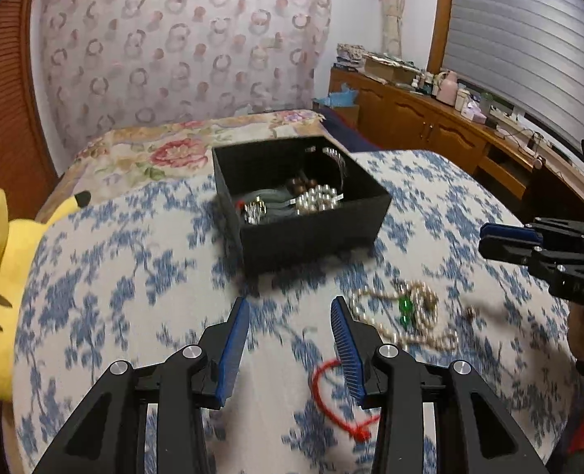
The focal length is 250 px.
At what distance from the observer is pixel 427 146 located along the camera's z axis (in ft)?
4.27

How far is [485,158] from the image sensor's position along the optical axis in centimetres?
97.4

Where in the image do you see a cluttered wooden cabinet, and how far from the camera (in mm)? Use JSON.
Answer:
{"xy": [435, 125], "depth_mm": 1206}

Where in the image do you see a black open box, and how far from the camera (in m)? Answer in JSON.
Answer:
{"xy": [312, 240], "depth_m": 0.194}

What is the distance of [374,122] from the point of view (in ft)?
5.41

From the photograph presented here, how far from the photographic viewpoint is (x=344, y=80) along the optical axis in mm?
1800

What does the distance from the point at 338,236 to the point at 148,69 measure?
6.509 ft

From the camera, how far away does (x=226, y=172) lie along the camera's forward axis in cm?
25.4

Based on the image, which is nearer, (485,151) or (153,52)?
(485,151)

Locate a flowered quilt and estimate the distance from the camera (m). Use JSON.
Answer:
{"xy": [160, 150], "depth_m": 0.964}

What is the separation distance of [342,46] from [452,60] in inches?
38.12

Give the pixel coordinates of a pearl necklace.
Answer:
[411, 323]

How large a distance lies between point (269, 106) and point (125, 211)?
201.1 centimetres

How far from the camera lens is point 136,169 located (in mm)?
832

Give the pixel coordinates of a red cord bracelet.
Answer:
[332,396]

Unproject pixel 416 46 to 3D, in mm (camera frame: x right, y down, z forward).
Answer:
(1002, -1544, 1418)

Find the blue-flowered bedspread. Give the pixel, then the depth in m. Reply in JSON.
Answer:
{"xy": [127, 273], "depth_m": 0.187}

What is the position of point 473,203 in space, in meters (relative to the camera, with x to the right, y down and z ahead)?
(0.284, -0.053, 0.318)

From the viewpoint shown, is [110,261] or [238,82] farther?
[238,82]

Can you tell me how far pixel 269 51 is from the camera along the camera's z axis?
1.60 m

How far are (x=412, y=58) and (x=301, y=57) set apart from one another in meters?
0.93

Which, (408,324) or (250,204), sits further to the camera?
(250,204)

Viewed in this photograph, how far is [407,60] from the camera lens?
5.112 feet
